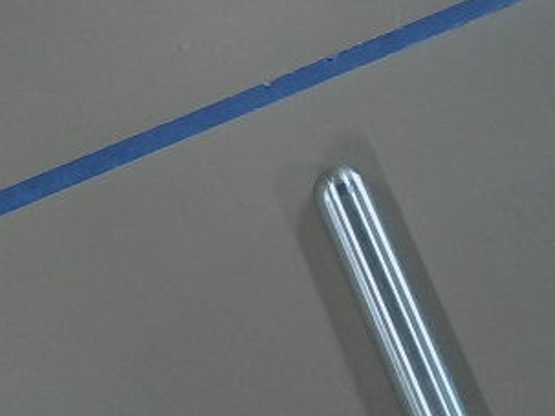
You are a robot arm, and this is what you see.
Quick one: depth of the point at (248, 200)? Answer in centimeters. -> Approx. 37.1cm
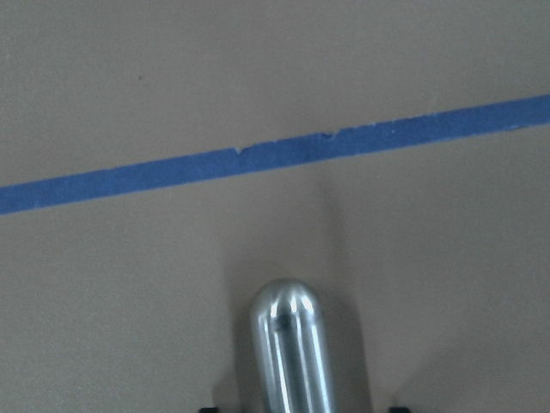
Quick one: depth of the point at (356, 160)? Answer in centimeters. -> Approx. 14.1cm
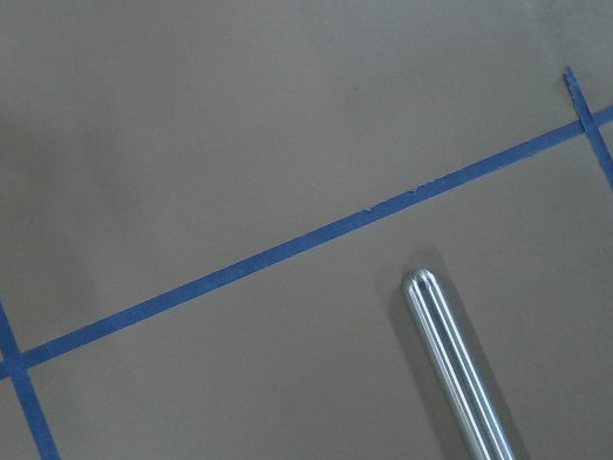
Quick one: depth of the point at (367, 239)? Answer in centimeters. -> Approx. 35.3cm
